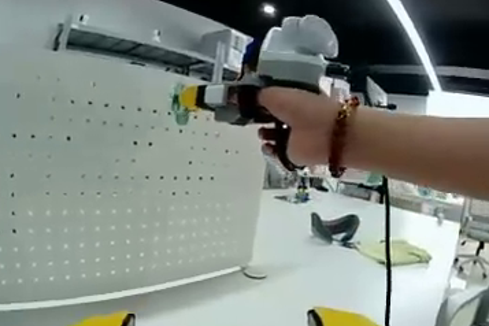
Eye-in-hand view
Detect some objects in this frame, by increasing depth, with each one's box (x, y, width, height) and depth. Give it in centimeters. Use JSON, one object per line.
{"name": "beaded bracelet", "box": [329, 97, 31, 81], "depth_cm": 21.4}
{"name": "yellow cloth", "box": [356, 240, 75, 26], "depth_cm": 74.4}
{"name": "metal shelf", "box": [66, 25, 149, 46], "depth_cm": 206.8}

